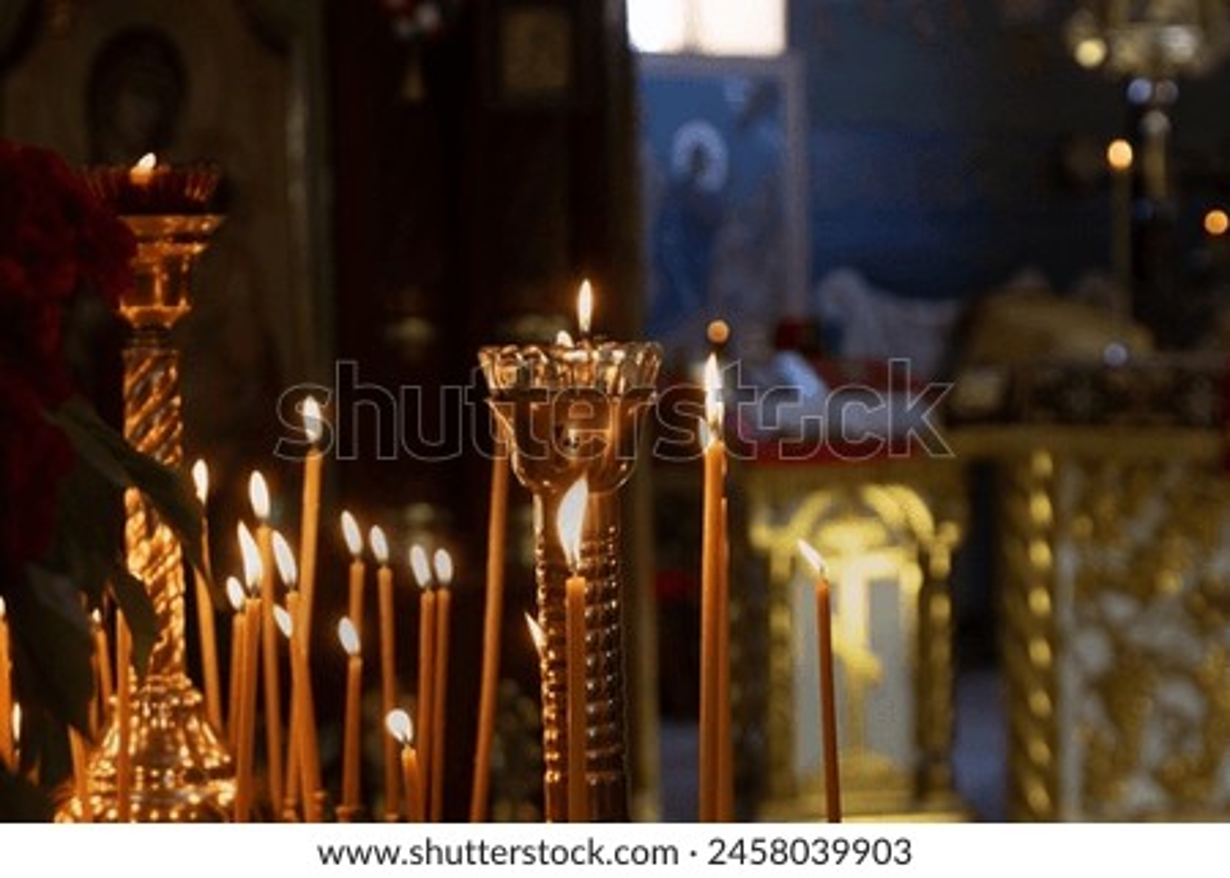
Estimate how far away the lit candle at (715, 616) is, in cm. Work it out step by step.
Edges: (715, 355), (712, 822)
Actual size ≈ 20.2 cm
Size in pixels = √((715 - 712)² + (822 - 355)²) = 467 px
Focal length ≈ 5320 px
Distance from the camera = focal length · actual size / size in pixels = 5320 · 20.2 / 467 = 230.1 cm
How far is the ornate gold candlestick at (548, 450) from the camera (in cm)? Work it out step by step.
Edges: (563, 344), (563, 823)
Actual size ≈ 21.2 cm
Size in pixels = 823 - 344 = 479 px
Distance from the camera = focal length · actual size / size in pixels = 5320 · 21.2 / 479 = 235.5 cm
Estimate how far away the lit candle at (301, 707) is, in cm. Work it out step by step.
Edges: (293, 594), (304, 820)
Actual size ≈ 10.9 cm
Size in pixels = √((304 - 293)² + (820 - 594)²) = 226 px
Distance from the camera = focal length · actual size / size in pixels = 5320 · 10.9 / 226 = 256.6 cm
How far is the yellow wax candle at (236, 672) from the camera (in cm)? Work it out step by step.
Edges: (234, 576), (236, 738)
Actual size ≈ 8.2 cm
Size in pixels = √((236 - 234)² + (738 - 576)²) = 162 px
Distance from the camera = focal length · actual size / size in pixels = 5320 · 8.2 / 162 = 269.3 cm
